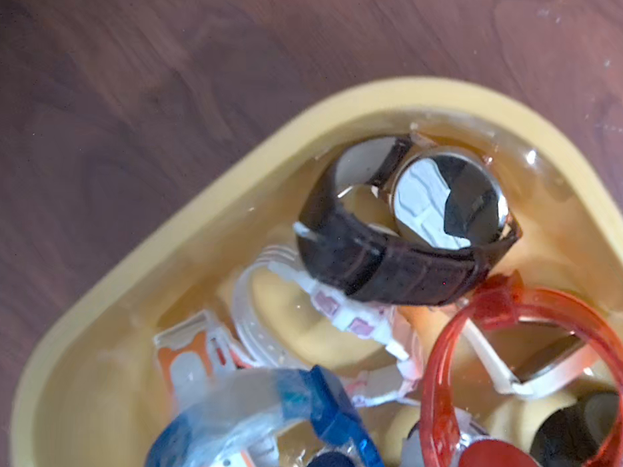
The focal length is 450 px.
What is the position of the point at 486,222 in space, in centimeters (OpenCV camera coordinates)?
(5.4, -0.3, 13.1)

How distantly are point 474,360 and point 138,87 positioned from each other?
154 mm

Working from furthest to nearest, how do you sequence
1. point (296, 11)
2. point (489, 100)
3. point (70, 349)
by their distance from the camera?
point (296, 11) > point (70, 349) > point (489, 100)

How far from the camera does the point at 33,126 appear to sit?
19.5 centimetres

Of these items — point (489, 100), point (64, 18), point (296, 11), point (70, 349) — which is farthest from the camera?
point (64, 18)

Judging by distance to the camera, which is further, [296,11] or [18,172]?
[18,172]

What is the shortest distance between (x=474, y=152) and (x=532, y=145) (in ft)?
0.126

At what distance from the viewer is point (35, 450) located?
137 millimetres

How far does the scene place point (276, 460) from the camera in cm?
16.0

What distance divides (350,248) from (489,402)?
9.7cm

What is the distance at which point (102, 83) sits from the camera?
7.28 inches

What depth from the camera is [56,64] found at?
188mm

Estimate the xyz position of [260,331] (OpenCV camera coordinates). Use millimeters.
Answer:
(-14, 31, 162)

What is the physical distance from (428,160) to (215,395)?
0.305ft

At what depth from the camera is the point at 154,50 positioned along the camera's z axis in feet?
0.583

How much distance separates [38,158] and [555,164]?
18.5 cm

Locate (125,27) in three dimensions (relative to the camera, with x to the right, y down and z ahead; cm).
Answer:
(-6.1, -6.8, 17.9)

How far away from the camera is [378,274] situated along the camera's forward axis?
0.110 meters

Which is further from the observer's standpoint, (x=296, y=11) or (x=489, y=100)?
(x=296, y=11)

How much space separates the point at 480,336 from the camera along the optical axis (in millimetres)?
143

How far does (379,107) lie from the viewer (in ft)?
0.324

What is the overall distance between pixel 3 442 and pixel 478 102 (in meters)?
0.237

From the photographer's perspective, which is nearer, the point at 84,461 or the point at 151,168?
the point at 84,461
